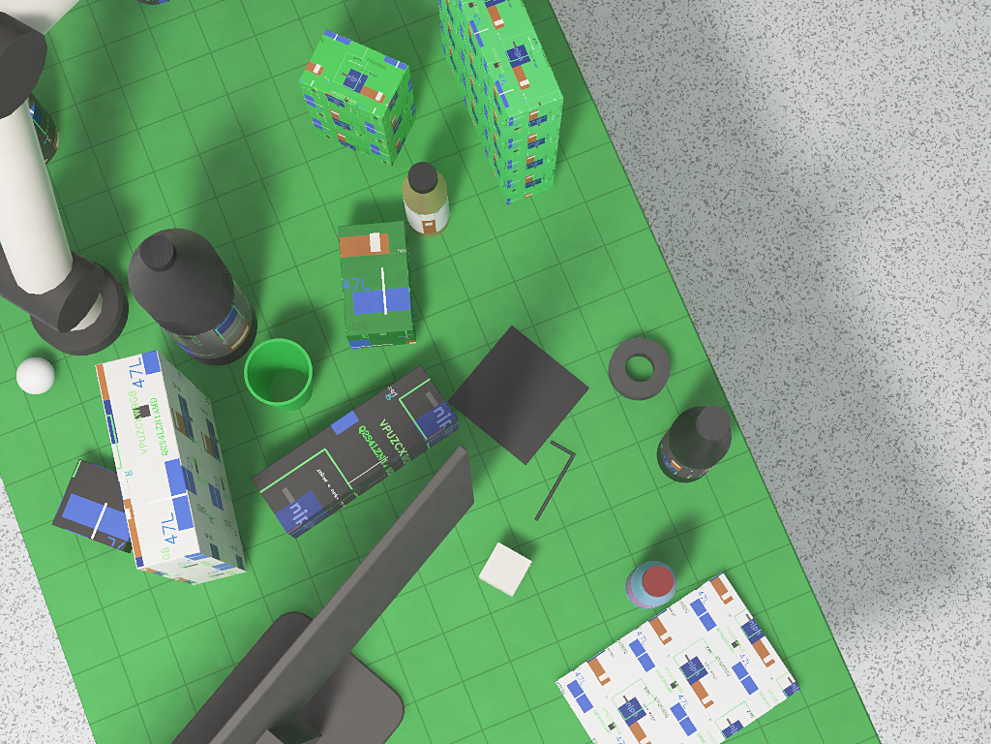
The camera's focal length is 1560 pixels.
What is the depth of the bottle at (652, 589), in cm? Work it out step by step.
Real size ≈ 4.4 cm
Opposite edges: (640, 564), (660, 604)
Size in pixels = √((660 − 640)² + (604 − 564)²) = 45 px
Distance = focal length × real size / size in pixels = 1560 × 4.4 / 45 = 152.5 cm
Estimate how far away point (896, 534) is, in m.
2.320
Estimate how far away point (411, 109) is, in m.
1.701
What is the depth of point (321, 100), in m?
1.614
